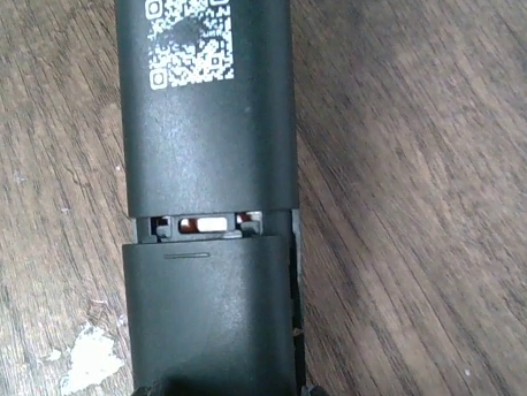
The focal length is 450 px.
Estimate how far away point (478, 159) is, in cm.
12.0
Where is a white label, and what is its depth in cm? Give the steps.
Position in the image: (185, 7)
Opposite edges: (150, 32), (232, 28)
Span in pixels = √((232 − 150)² + (32 − 28)²) = 82 px
Physical span ≈ 1.7 cm
Depth = focal length × physical span ÷ span in pixels = 450 × 1.7 ÷ 82 = 9.3 cm
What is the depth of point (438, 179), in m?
0.121
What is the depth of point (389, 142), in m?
0.127
